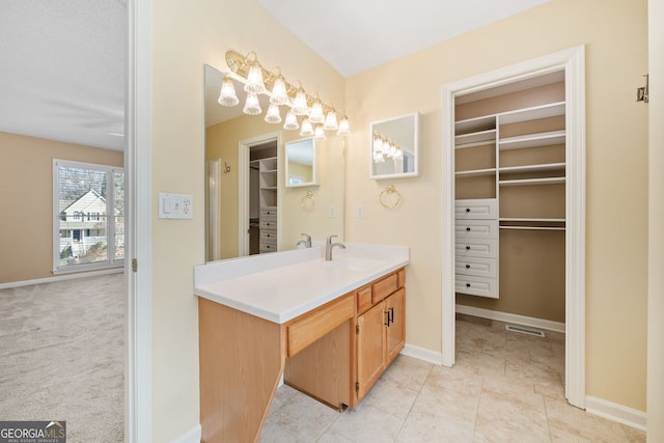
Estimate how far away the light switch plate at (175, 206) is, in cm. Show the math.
Opposite edges: (158, 206), (193, 206)
Physical span ≈ 16.6 cm
Span in pixels = 193 - 158 = 35 px
Focal length ≈ 260 px
Distance = focal length * physical span / span in pixels = 260 * 16.6 / 35 = 123.3 cm
